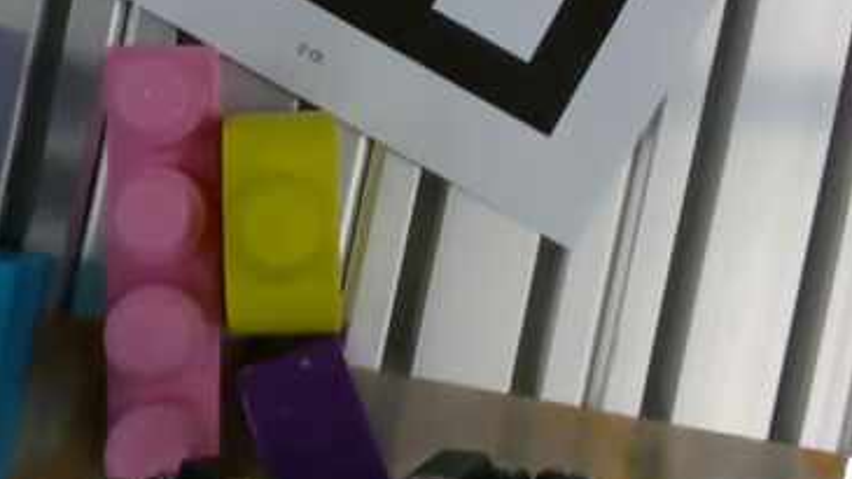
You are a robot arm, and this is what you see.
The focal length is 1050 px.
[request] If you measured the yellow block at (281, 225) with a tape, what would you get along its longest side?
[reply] Looks like 59 millimetres.
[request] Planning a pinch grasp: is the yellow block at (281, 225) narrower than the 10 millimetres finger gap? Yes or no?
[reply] no
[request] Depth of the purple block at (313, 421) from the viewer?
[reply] 284 millimetres, roughly.
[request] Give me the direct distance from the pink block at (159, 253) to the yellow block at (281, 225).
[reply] About 36 millimetres apart.
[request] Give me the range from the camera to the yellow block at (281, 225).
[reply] It's 264 millimetres away.
